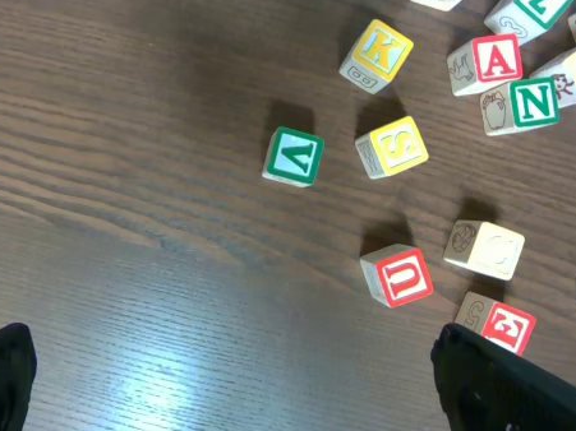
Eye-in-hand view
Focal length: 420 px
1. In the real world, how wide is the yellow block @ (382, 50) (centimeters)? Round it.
3 cm
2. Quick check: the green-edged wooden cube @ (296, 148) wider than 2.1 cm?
Yes
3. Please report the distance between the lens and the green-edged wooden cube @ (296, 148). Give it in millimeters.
257 mm
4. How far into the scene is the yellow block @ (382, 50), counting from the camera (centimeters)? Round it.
26 cm
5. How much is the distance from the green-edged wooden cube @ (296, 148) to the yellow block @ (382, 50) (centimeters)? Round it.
8 cm
